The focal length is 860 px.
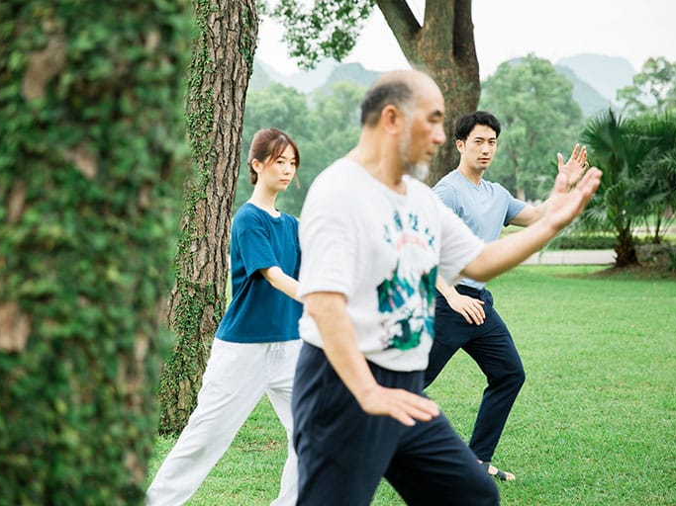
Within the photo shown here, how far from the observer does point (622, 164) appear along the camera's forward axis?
1952cm

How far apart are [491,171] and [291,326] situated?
198 ft

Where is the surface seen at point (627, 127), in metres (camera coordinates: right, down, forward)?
(6.67, -2.88, 19.63)

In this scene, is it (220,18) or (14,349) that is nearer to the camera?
(14,349)

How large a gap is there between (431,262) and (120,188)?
1.21m

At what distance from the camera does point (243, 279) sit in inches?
176

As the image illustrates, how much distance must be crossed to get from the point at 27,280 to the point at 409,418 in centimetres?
113

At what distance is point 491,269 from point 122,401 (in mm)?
1542

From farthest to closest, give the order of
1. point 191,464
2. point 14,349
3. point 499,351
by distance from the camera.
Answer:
1. point 499,351
2. point 191,464
3. point 14,349

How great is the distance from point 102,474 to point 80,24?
1032 mm

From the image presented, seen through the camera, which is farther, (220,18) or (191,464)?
(220,18)

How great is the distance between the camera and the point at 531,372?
367 inches

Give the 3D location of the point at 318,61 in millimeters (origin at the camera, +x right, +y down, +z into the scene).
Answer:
(-456, -4412, 19773)

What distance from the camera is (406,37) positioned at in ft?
55.4

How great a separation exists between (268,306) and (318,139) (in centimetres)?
7341

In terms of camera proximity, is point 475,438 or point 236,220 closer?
point 236,220

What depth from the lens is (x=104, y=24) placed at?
6.21 feet

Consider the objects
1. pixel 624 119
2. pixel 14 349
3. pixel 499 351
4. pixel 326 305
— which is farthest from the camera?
pixel 624 119

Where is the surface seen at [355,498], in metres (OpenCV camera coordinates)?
(0.06, 0.77, 2.69)

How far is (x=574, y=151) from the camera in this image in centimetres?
412

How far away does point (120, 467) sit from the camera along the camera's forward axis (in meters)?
2.06

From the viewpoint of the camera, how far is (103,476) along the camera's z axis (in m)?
2.03

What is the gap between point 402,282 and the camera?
273cm
